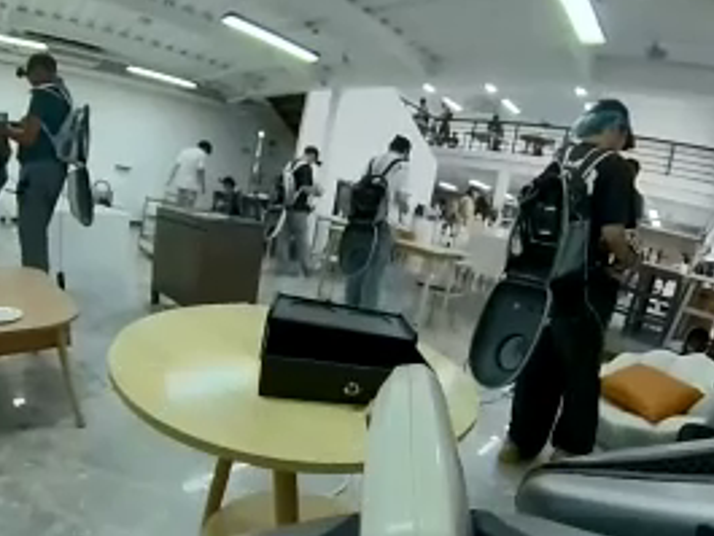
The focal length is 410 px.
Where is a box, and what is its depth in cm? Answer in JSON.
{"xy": [340, 348], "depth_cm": 68.9}
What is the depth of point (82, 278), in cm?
290.3
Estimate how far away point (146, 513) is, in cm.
114.3
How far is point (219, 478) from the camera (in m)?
0.858
